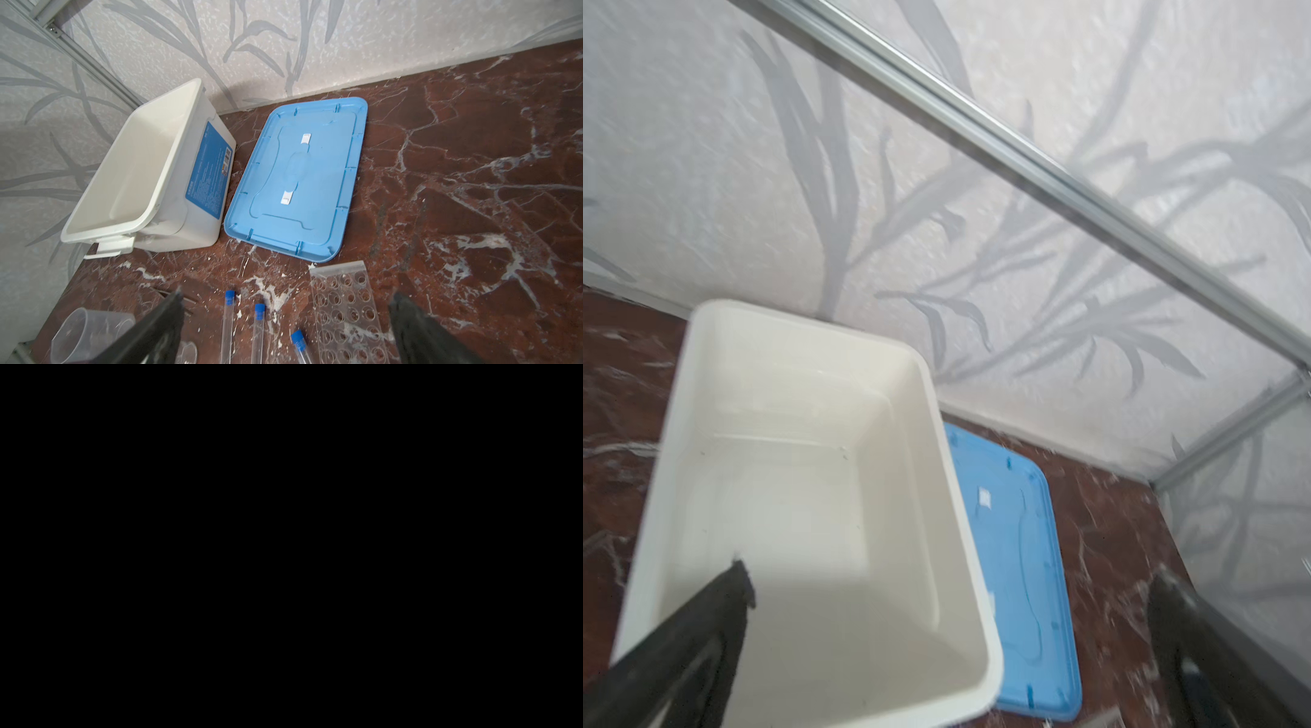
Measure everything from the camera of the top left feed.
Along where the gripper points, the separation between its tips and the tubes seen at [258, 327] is 0.129 meters.
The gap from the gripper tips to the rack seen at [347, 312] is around 0.234 meters.
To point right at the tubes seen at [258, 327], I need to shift 0.037 meters to the left and 0.244 meters down.
